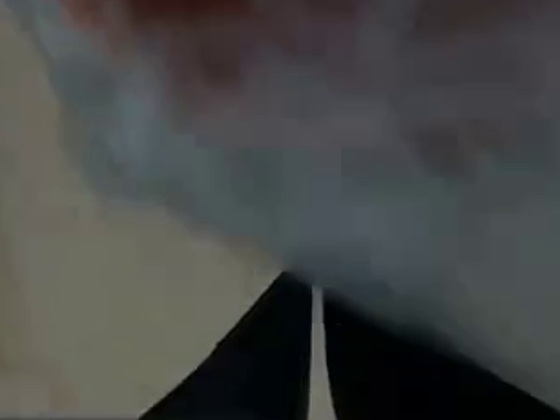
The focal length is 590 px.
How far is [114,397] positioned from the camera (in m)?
0.21

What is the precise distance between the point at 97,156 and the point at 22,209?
36 millimetres

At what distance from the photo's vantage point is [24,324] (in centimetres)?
21.2

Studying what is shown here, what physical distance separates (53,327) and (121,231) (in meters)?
0.05

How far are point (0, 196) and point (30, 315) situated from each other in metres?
0.04

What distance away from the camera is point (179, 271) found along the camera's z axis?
0.20 meters

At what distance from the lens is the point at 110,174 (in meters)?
0.19

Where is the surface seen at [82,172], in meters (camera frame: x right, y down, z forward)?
(-0.066, -0.012, 0.194)

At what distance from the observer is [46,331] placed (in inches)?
8.30

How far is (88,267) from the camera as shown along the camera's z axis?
202mm

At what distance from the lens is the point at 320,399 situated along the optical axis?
19.6 cm

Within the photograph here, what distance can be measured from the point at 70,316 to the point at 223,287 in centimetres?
5.9

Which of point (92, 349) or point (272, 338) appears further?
point (92, 349)

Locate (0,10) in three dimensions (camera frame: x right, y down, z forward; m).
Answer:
(-0.091, -0.065, 0.186)

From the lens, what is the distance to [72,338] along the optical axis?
0.687 ft

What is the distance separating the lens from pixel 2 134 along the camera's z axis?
0.20 metres

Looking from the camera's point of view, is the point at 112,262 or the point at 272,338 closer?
the point at 272,338

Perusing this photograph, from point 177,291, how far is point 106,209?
0.119 ft

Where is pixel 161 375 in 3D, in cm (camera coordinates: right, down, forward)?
(-4.1, 5.7, 20.6)
